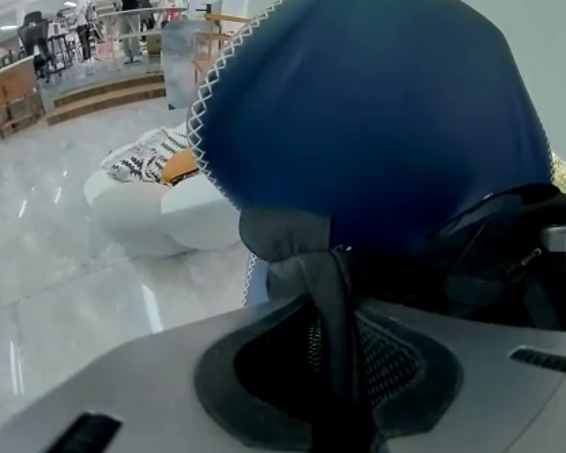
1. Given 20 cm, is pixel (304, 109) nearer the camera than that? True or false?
true
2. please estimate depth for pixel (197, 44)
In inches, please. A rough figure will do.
51 in
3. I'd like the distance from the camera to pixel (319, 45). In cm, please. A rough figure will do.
13 cm
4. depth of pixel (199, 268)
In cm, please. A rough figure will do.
75 cm
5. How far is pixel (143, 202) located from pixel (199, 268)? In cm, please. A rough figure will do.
33 cm
